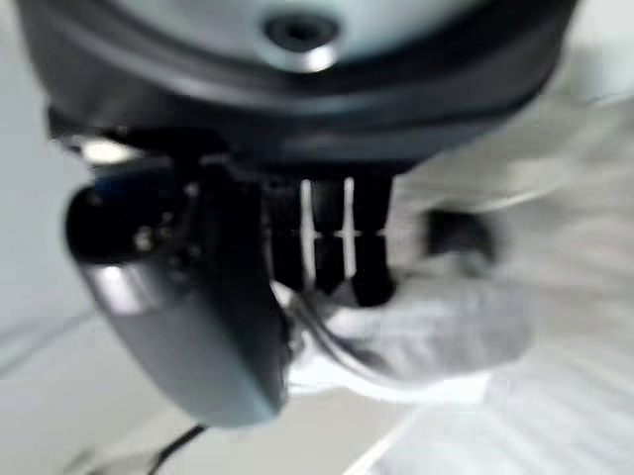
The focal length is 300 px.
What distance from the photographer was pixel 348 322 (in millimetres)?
106

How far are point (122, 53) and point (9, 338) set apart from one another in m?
0.835

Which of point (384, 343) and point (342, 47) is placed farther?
point (384, 343)

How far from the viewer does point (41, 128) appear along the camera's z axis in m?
0.509

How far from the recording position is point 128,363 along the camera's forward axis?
0.776 meters

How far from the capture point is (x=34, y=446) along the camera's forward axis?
2.307 feet

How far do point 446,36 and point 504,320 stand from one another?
86 millimetres

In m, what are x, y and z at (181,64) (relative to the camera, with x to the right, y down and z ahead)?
(-0.018, -0.025, 0.040)

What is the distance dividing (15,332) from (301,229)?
77.8cm

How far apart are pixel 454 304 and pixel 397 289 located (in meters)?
0.018

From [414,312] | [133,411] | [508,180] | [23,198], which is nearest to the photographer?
[414,312]

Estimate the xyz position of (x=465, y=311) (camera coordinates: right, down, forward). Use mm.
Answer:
(49, 21, 98)

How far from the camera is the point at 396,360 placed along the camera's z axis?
10.7cm

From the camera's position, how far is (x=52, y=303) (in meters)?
0.615

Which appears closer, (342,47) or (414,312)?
(342,47)

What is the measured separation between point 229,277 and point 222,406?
33 millimetres

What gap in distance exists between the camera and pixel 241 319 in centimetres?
6.4

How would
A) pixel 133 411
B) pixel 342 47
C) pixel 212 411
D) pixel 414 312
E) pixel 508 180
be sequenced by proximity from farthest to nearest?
pixel 133 411, pixel 508 180, pixel 414 312, pixel 212 411, pixel 342 47

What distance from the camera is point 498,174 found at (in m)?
0.244

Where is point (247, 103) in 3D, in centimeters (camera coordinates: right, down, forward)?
(-1.0, -2.2, 4.5)

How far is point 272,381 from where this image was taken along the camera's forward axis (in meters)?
0.077

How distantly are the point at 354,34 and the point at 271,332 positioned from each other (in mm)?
66
